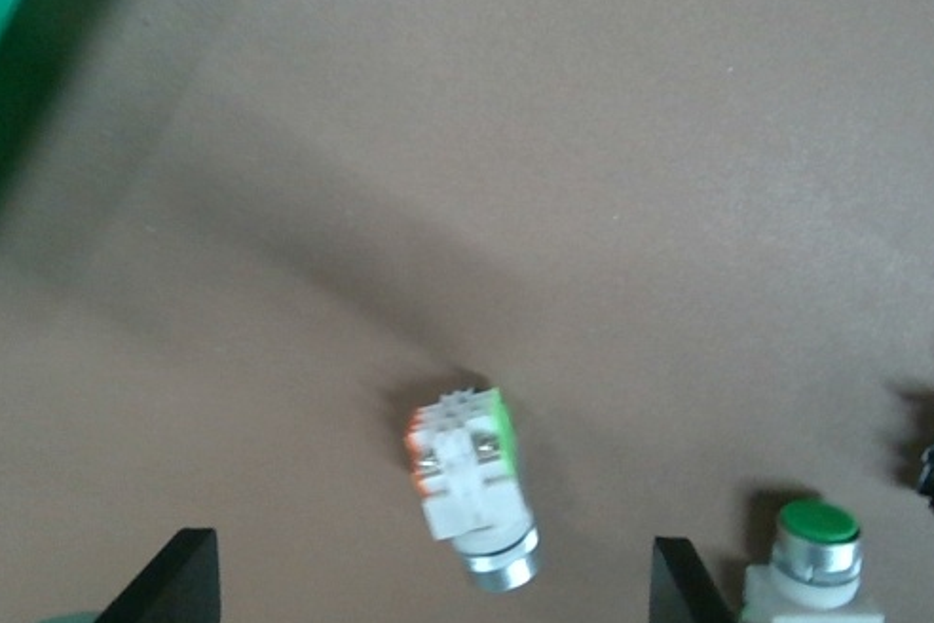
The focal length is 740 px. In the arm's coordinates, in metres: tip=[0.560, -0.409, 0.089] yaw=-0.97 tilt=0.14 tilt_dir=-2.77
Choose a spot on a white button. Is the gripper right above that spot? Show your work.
White button: at (473, 477)
Where the gripper would land: (454, 463)
Gap right in the image ≈ 0.006 m
Gap up in the image ≈ -0.004 m
Image right, in the arm's axes = (cos(yaw), sin(yaw)) = (cos(-0.97), sin(-0.97)) = (0.565, -0.825)
Image up, in the arm's axes = (-sin(yaw), cos(yaw)) = (0.825, 0.565)
Move = gap right × image right + gap up × image up = 0.006 × (0.565, -0.825) + (-0.004) × (0.825, 0.565) = (0.000, -0.007) m
Goal = tip + move = (0.560, -0.409) + (0.000, -0.007) = (0.560, -0.416) m
Distance to move = √(0.000² + (-0.007)²) = 0.007 m
Lined up (within 0.02 m)? 0.007 < 0.02, so yes
